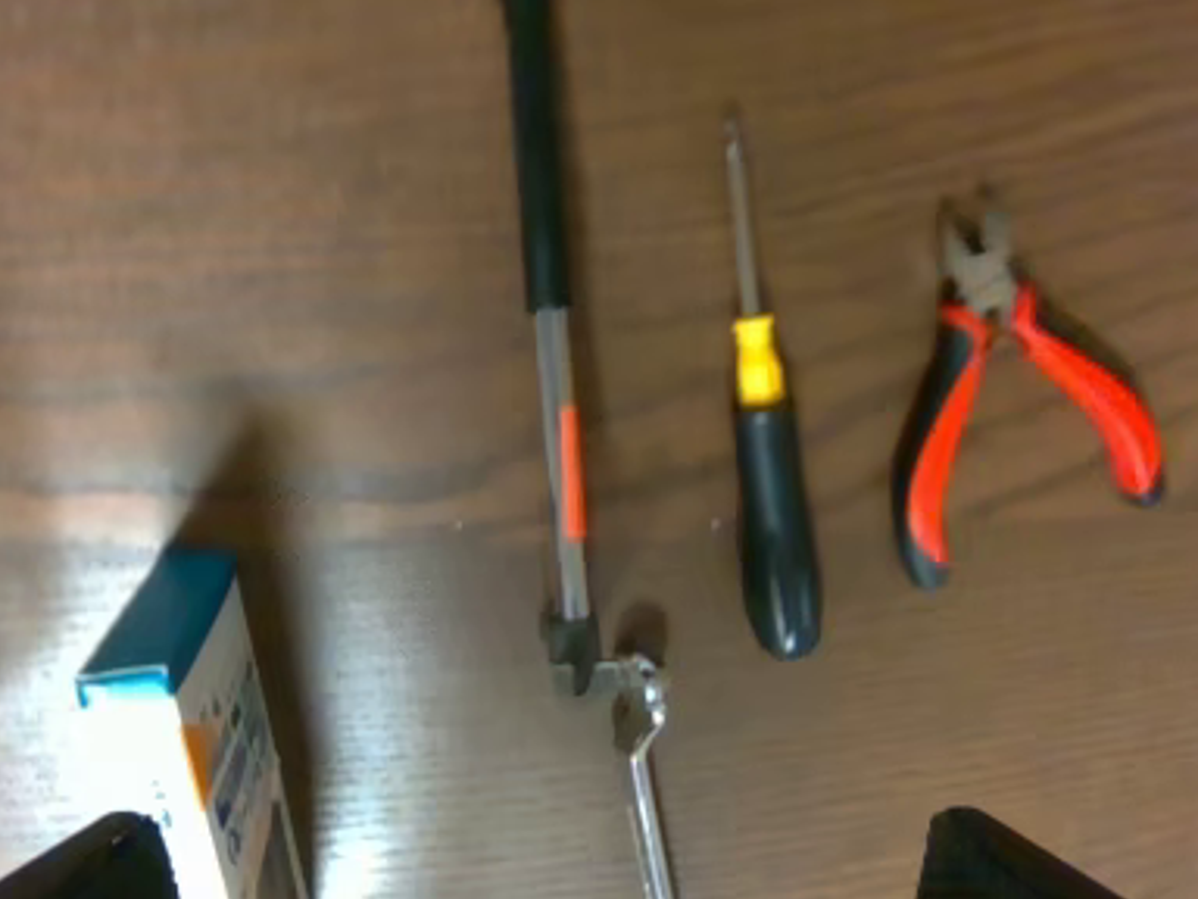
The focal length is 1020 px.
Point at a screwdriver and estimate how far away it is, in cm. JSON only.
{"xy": [775, 522], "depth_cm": 27.9}
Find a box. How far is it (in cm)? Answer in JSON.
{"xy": [173, 694], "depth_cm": 21.7}
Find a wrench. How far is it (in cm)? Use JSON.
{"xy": [644, 691], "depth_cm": 30.0}
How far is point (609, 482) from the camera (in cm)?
28.9
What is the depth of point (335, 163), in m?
0.257
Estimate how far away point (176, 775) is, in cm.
22.1
